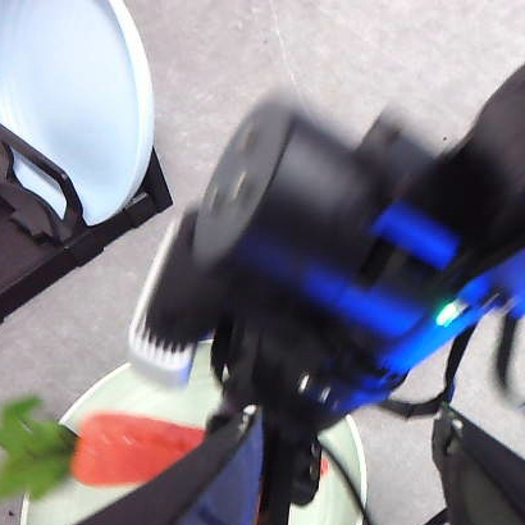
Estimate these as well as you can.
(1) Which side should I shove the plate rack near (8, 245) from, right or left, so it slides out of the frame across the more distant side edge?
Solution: Left.
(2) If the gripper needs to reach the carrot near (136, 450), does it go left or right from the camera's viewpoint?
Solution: Left.
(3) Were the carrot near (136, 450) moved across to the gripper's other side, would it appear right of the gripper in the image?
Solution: Yes.
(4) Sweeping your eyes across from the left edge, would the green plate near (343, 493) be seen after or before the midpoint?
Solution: After.
